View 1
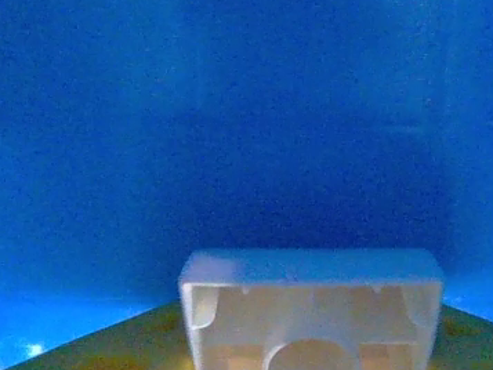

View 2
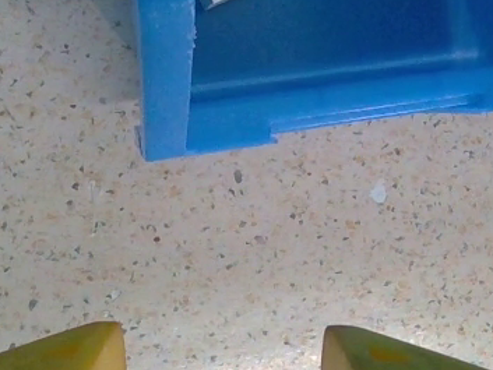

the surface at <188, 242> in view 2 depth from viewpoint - 22.2 cm
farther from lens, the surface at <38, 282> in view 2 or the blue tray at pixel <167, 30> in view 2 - the surface at <38, 282> in view 2
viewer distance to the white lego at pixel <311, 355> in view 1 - 7.1 cm
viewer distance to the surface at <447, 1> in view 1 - 8.2 cm
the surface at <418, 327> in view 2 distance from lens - 25.6 cm
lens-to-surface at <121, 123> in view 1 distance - 9.1 cm
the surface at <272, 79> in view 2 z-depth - 21.6 cm
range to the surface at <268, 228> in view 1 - 9.7 cm
